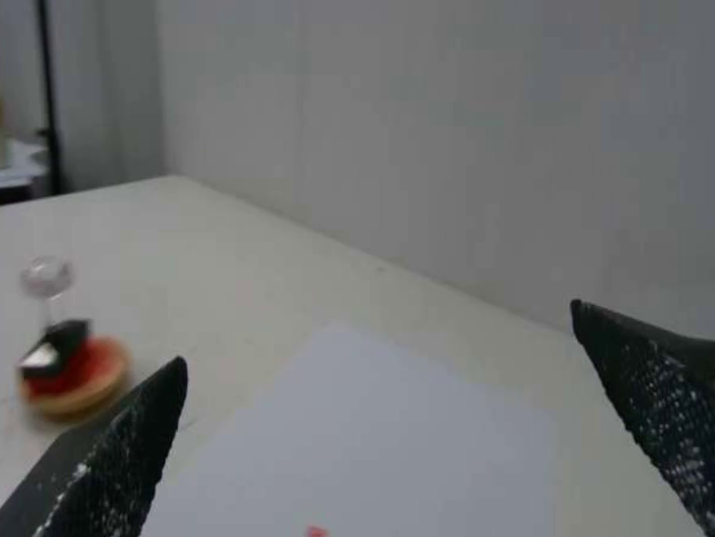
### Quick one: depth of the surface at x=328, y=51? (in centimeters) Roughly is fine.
47cm

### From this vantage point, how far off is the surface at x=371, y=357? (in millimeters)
357mm

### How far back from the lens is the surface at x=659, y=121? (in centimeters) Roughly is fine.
33cm

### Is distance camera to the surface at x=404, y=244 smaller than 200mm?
nope

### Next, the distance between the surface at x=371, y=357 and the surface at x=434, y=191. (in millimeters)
168mm

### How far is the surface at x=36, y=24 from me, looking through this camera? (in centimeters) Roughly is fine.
78cm

